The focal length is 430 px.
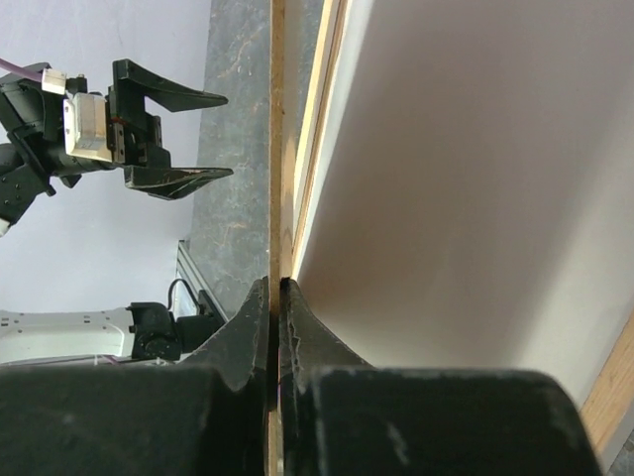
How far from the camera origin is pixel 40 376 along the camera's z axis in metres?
0.032

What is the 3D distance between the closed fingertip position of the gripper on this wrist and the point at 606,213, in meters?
0.176

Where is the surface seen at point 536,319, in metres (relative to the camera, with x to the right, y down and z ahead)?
(0.124, 0.046, 0.253)

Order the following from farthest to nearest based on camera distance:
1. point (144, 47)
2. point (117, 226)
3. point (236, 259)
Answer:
point (117, 226) > point (144, 47) > point (236, 259)

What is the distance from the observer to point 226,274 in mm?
700

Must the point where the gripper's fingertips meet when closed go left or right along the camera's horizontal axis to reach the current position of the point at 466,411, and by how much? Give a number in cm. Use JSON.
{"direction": "right", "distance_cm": 2.6}

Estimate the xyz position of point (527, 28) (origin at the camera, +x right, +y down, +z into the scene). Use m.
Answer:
(0.120, -0.120, 0.256)

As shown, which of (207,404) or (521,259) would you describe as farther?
(521,259)

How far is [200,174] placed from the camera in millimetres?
461

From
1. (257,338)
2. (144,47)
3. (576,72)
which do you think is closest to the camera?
(257,338)

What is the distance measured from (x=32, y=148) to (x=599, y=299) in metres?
0.523

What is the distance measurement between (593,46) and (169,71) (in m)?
0.783

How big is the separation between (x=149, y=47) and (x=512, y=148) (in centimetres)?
76.2

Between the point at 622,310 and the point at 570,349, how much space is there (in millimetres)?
34

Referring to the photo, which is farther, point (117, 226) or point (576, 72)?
point (117, 226)

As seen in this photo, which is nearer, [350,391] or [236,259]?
[350,391]

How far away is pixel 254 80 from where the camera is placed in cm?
59.5

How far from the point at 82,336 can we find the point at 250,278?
256 mm

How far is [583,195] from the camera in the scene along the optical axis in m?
0.232

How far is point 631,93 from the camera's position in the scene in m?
0.214

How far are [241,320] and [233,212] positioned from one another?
58.1cm

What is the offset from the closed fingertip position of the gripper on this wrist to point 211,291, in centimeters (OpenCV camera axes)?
(-18.0, 8.0, 62.4)

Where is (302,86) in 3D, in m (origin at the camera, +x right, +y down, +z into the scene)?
(-0.017, -0.168, 0.476)

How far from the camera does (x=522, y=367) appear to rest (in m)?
0.260

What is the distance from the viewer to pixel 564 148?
240 mm

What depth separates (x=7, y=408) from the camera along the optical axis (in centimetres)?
3.0

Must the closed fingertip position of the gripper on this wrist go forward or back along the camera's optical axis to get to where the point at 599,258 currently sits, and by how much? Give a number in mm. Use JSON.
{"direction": "forward", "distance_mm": 77}
